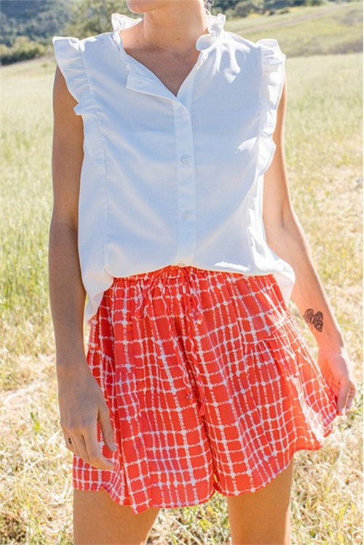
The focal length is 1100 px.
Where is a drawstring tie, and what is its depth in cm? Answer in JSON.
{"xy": [192, 307], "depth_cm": 178.7}
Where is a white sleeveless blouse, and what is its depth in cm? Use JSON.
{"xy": [173, 158], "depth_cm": 176.2}
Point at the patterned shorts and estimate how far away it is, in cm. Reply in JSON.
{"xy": [202, 387], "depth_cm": 177.9}
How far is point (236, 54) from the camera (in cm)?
186.9
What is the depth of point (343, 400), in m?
1.975
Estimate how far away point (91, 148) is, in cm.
174.6
